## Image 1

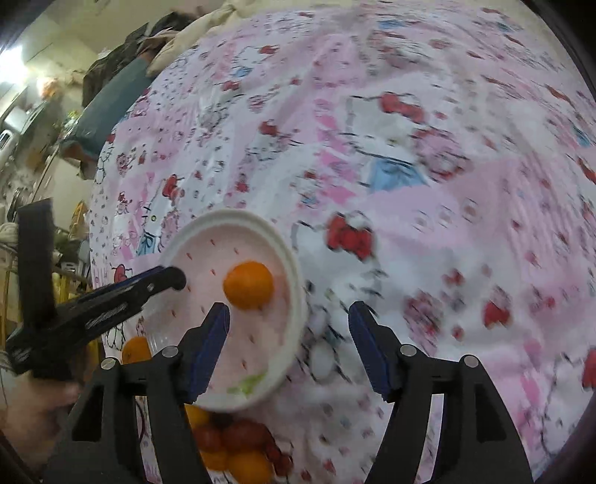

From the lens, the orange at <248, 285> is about 7.0 inches away.
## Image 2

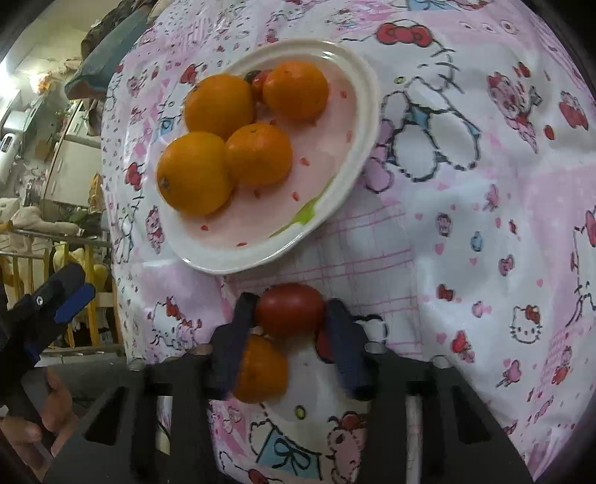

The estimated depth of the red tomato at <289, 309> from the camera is 4.4 inches.
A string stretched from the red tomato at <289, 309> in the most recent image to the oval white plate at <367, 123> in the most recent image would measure 4.0 inches.
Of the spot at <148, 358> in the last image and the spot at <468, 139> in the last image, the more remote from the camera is the spot at <148, 358> in the last image.
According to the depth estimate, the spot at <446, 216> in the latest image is 3.4 inches from the camera.
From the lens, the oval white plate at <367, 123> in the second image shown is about 3.8 inches away.
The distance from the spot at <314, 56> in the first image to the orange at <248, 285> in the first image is 13.1 inches.
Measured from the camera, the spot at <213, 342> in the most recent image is 3.4 inches away.
